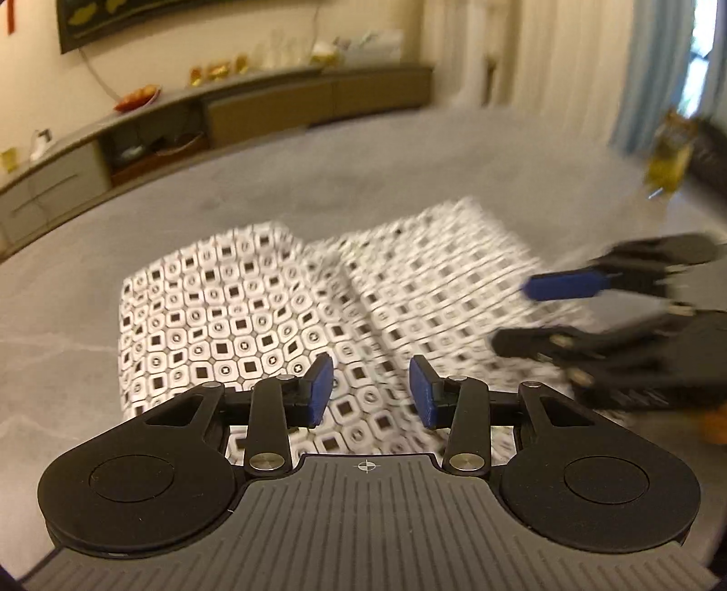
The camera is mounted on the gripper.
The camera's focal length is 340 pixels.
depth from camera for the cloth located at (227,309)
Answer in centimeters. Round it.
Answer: Depth: 20 centimeters.
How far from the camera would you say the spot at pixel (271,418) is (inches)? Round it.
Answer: Depth: 3 inches.
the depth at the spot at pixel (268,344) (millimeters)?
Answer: Depth: 190 millimeters.
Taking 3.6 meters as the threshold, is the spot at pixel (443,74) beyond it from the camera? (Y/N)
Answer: N
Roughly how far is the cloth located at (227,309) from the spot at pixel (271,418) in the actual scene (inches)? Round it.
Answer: Roughly 6 inches in a straight line.
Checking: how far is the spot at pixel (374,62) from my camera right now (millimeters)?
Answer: Looks like 1468 millimeters.
